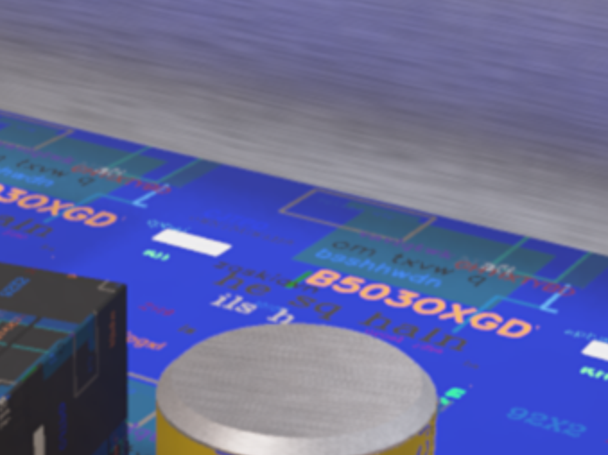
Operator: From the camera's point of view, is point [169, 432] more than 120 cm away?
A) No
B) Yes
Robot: A) No
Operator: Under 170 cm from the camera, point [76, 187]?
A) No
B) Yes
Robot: B) Yes
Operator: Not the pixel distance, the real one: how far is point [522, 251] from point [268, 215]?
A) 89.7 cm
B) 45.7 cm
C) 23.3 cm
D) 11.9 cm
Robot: D) 11.9 cm
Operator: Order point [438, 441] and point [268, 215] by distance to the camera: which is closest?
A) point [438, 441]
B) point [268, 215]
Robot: A) point [438, 441]
